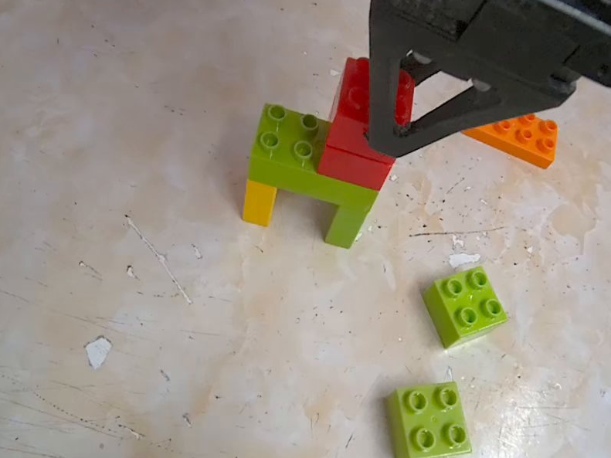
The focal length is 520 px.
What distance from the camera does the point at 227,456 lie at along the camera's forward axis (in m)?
0.234

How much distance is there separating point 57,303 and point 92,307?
0.016 m

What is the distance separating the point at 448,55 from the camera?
148 millimetres

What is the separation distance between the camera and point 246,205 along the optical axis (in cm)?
27.7

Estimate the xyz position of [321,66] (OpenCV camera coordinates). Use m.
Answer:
(0.012, -0.103, 0.358)

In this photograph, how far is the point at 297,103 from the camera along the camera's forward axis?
339 mm

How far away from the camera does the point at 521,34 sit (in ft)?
0.423

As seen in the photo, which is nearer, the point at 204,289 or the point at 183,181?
the point at 204,289

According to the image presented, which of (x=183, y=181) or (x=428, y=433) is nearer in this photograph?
(x=428, y=433)

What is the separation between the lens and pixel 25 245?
0.263 metres

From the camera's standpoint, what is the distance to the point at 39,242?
10.44 inches

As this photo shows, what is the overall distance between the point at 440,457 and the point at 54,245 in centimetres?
21.3

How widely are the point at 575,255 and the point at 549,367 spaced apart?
77mm

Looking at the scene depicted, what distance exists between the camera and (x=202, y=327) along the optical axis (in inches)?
10.20

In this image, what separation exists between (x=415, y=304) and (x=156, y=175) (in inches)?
6.32

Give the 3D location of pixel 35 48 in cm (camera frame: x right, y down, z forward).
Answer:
(-16.1, -10.0, 32.1)

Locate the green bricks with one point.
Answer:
(429, 422)

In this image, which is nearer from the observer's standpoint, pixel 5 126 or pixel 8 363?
pixel 8 363

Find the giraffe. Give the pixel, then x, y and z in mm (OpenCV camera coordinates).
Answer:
(305, 171), at (1, -25, 245)
